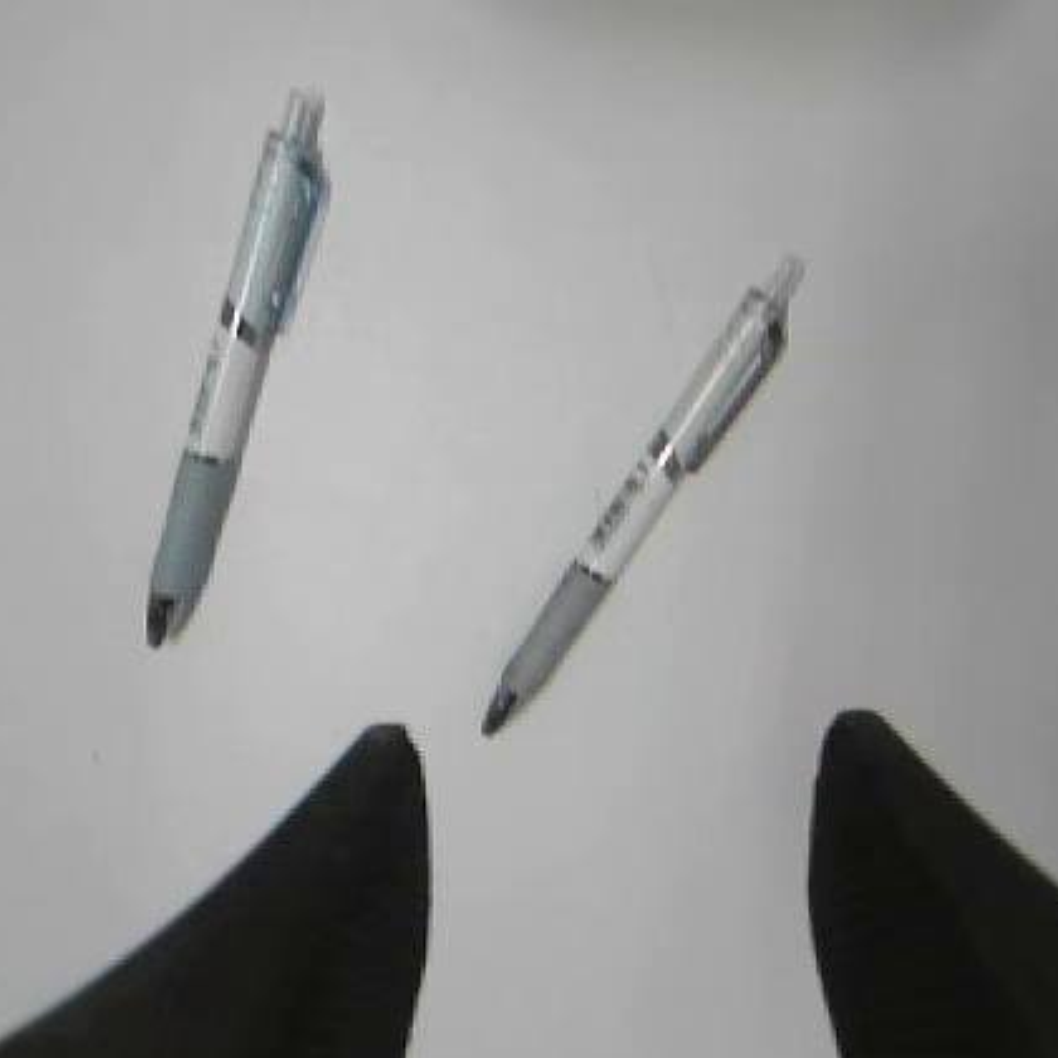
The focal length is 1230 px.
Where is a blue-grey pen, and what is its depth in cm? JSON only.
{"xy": [751, 341], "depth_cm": 30.5}
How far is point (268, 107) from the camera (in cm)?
30.4
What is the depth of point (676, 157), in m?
0.306
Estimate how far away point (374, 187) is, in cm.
30.8
